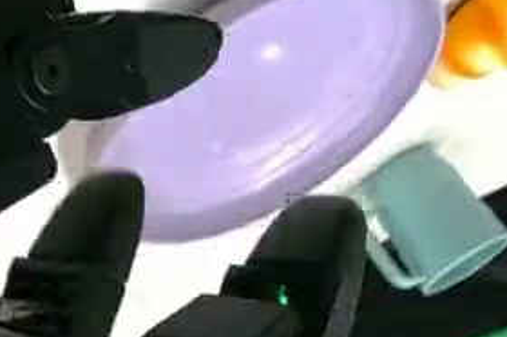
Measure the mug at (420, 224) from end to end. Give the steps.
Real size: about 11.4 cm
Edges: (374, 170), (466, 277)
Size in pixels = sqrt((466 - 374)^2 + (277 - 170)^2) = 141 px
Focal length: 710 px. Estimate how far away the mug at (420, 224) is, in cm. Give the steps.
Depth = focal length * real size / size in pixels = 710 * 11.4 / 141 = 57.4 cm
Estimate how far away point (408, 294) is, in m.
1.021
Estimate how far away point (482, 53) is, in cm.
39.8
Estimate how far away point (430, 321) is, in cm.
102.0
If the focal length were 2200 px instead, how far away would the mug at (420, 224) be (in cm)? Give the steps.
Depth = focal length * real size / size in pixels = 2200 * 11.4 / 141 = 177.9 cm
